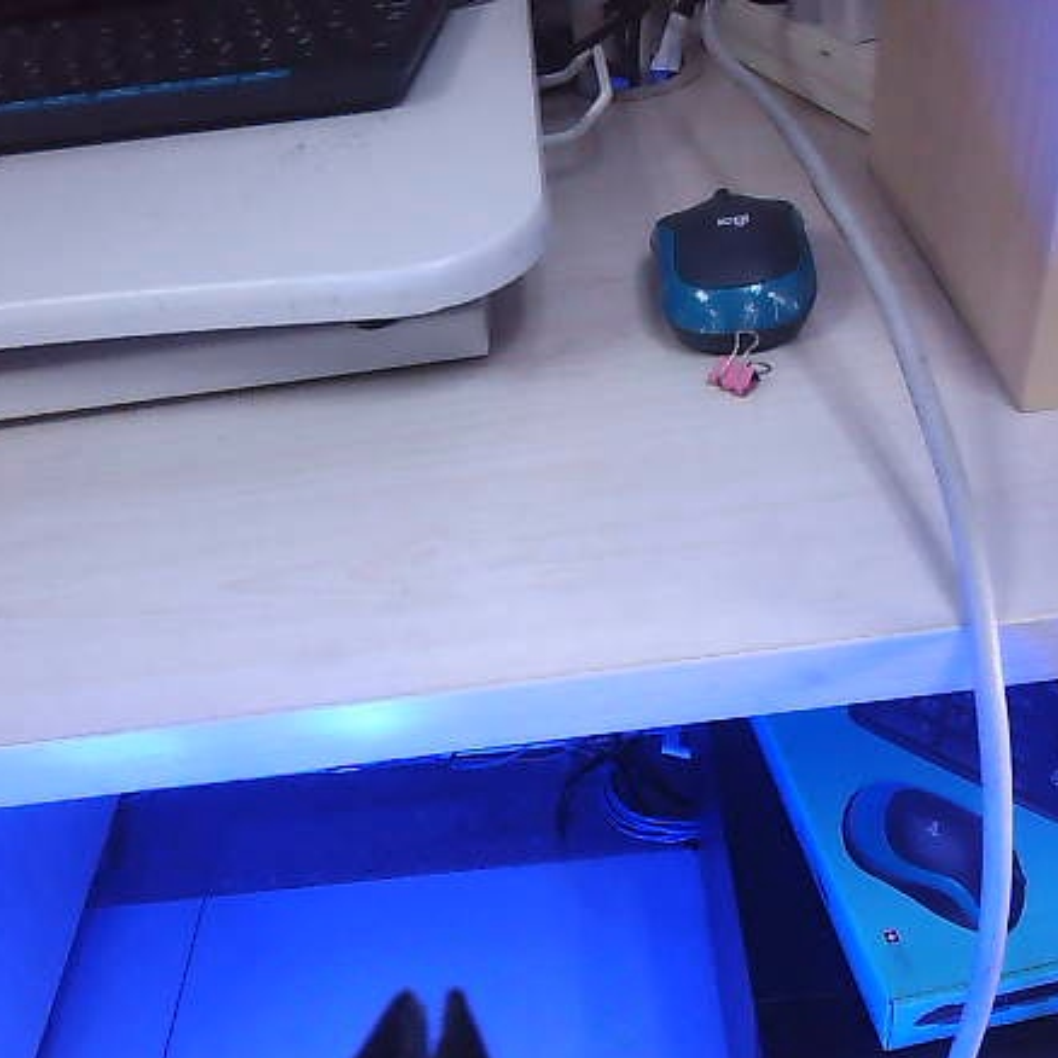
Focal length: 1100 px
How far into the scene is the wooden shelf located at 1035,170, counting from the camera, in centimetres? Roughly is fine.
approximately 31 centimetres
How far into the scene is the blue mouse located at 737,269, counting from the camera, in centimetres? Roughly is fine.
approximately 38 centimetres
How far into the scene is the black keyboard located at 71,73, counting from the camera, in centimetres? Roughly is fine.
approximately 49 centimetres
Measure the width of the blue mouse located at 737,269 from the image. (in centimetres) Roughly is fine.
approximately 6 centimetres
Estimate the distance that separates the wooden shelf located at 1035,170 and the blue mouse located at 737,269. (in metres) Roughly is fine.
approximately 0.10 metres
